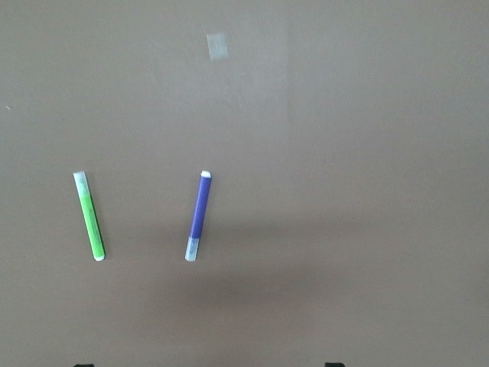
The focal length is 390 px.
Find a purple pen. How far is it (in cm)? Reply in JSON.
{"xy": [206, 177], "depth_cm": 53.0}
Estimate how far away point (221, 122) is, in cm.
51.8
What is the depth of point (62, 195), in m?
0.547
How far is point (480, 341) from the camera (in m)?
0.584
